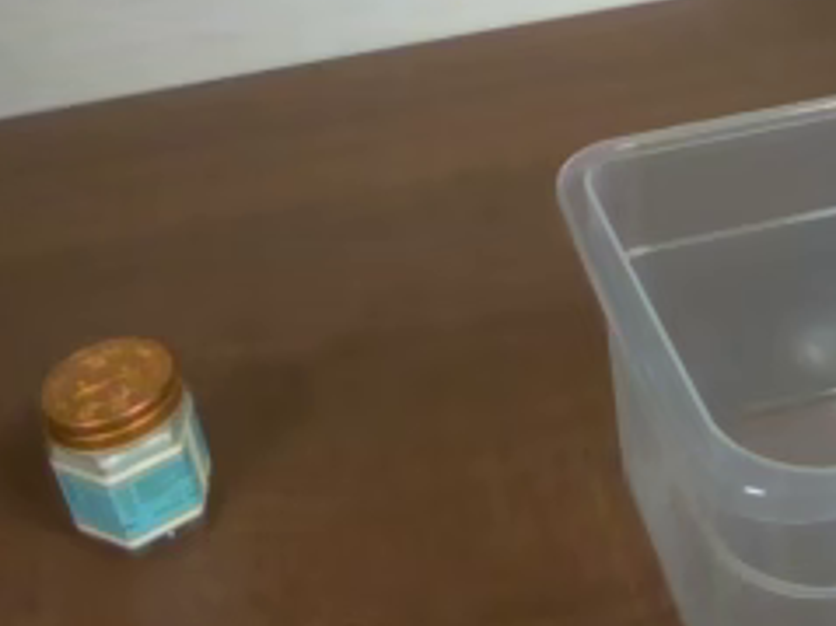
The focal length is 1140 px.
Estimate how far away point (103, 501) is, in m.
0.321
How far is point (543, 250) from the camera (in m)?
0.437
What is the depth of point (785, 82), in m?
0.528
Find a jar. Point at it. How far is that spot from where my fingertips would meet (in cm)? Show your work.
Where the fingertips would meet: at (398, 586), depth: about 9.5 cm
Jar: at (131, 459), depth: about 31.6 cm
Ahead = object depth - fingertip depth = 31.6 - 9.5 = 22.1 cm
Right of the fingertips: about -7.7 cm
Down from the fingertips: about 4.3 cm
Distance = sqrt(ahead^2 + right^2 + down^2) = sqrt(22.1^2 + (-7.7)^2 + 4.3^2) = 23.8 cm
